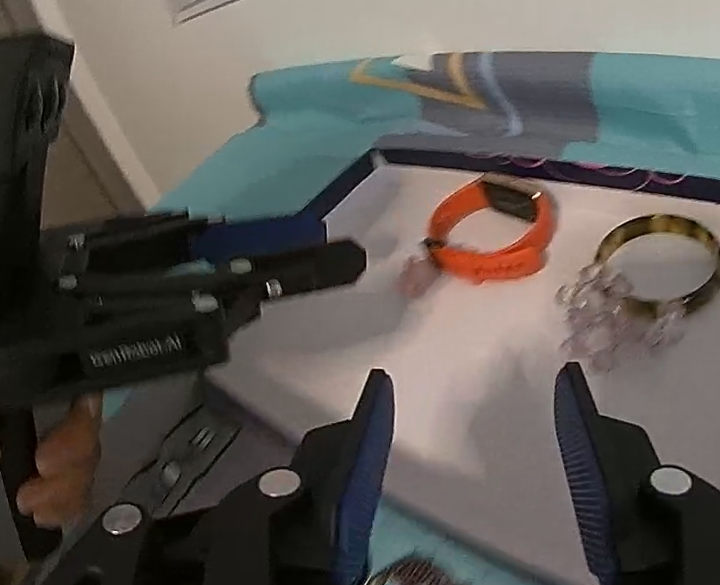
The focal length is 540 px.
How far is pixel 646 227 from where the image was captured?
9.00 inches

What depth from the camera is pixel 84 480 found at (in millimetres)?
176

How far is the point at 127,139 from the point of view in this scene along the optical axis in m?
1.351

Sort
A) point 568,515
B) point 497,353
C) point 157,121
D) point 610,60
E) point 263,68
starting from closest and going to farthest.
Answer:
1. point 568,515
2. point 497,353
3. point 610,60
4. point 263,68
5. point 157,121

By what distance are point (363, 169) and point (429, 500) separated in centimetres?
22.6

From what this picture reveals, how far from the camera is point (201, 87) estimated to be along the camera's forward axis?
783 mm

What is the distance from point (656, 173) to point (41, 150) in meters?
0.257

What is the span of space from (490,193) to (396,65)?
203 millimetres

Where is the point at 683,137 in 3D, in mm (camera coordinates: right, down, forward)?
(196, -95, 273)

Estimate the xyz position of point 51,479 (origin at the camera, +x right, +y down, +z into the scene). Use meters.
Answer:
(-0.119, 0.070, 0.168)

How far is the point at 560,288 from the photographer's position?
23.3 cm

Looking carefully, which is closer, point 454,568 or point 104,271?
point 454,568

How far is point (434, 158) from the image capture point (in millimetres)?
318

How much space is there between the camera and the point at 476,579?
161 mm

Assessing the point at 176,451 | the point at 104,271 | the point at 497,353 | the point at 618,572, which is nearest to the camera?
the point at 618,572

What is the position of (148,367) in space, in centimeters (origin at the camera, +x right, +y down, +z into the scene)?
(-5.8, 2.1, 13.7)

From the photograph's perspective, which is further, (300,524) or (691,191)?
(691,191)

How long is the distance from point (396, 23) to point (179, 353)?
1.236 ft

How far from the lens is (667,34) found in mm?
257

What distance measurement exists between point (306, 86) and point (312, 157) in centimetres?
12.1

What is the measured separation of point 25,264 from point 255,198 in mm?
302

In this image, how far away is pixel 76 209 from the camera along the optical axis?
4.339 feet
